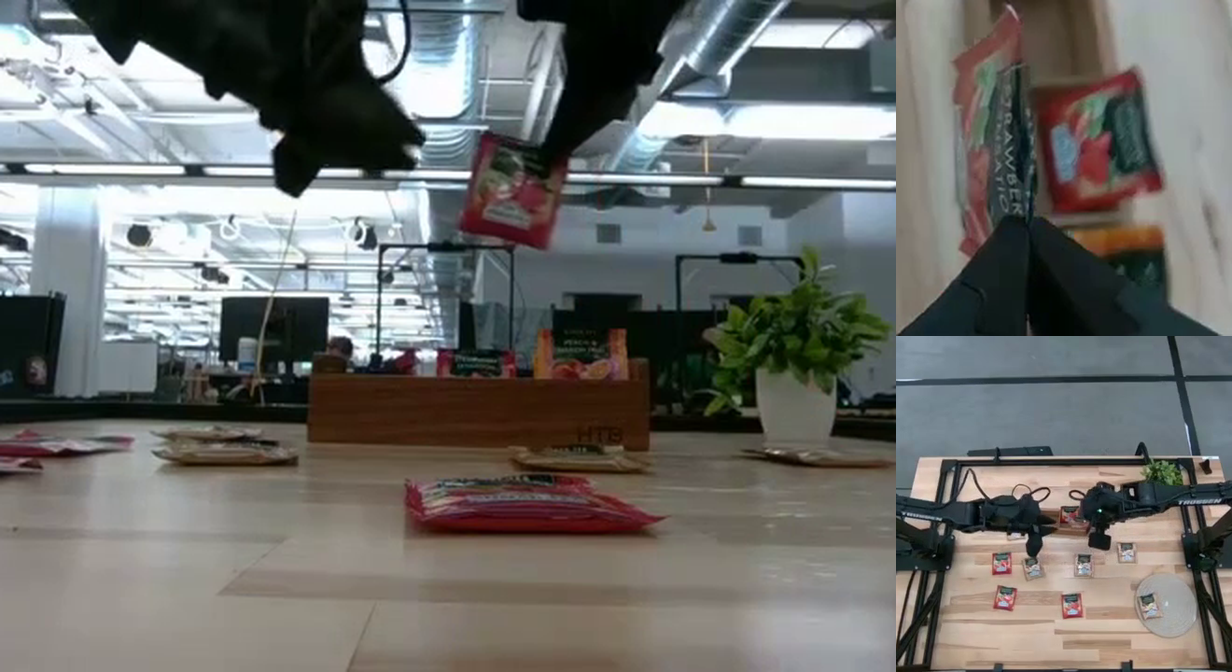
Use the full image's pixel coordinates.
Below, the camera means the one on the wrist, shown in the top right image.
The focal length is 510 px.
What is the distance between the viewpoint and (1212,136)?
36.2 cm

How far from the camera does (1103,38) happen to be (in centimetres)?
29.7

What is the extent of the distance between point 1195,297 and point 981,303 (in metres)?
0.293

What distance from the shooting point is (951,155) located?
0.308 metres

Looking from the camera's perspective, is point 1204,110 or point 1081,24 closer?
point 1081,24

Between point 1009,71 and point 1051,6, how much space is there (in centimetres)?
22.4

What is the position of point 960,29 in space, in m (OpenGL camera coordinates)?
(-0.068, 0.091, -0.323)

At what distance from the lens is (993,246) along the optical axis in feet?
0.292

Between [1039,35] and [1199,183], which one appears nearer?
[1039,35]

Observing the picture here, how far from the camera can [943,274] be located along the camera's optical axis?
0.969 ft

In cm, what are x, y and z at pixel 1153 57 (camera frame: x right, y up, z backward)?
(5.9, 7.6, -36.0)

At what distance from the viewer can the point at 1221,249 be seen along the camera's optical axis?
35.0cm

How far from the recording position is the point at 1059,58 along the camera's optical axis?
1.089 ft

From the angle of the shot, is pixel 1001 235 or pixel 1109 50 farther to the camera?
pixel 1109 50

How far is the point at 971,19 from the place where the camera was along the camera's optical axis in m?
0.294

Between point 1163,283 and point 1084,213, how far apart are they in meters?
0.056

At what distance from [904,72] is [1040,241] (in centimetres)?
24.5

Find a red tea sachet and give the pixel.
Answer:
(993,128)
